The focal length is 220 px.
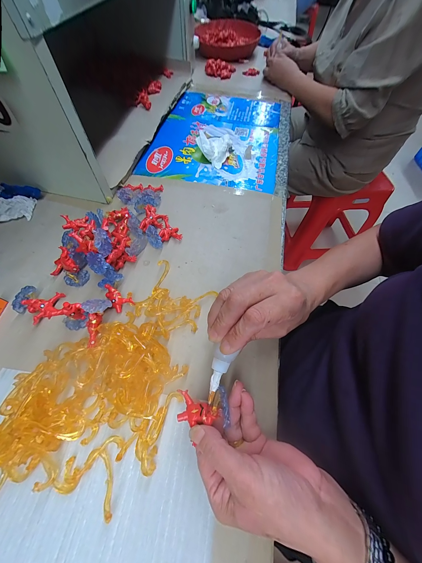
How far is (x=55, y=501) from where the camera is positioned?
20.8cm

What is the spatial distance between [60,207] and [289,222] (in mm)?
1244

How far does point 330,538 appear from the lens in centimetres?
15.5

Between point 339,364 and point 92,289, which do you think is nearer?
point 339,364

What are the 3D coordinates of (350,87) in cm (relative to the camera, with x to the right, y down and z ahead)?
(35.0, -48.5, 54.2)

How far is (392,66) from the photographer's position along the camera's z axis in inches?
19.15

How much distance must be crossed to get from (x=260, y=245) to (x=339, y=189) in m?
0.647

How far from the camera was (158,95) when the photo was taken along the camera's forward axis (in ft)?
1.863

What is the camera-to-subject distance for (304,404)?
29.3 cm

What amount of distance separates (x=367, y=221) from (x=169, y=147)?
0.961 meters

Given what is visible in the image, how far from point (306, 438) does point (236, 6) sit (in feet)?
4.571

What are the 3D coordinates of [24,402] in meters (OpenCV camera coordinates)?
(-0.196, 0.128, 0.228)

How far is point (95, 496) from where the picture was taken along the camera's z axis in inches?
8.28

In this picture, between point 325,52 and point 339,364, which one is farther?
point 325,52

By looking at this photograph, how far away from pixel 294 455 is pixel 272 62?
0.965 m

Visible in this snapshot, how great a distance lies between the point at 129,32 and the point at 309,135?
0.609 metres

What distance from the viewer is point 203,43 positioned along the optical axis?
0.739 m

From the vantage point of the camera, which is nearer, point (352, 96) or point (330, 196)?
point (352, 96)

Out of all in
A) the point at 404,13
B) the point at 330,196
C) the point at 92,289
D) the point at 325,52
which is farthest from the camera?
the point at 330,196

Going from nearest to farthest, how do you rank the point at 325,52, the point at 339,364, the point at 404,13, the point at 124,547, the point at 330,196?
the point at 124,547 → the point at 339,364 → the point at 404,13 → the point at 325,52 → the point at 330,196

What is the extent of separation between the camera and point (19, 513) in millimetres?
204

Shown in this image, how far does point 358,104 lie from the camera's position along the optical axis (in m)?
0.549

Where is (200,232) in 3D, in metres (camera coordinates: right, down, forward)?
(-0.019, -0.086, 0.382)
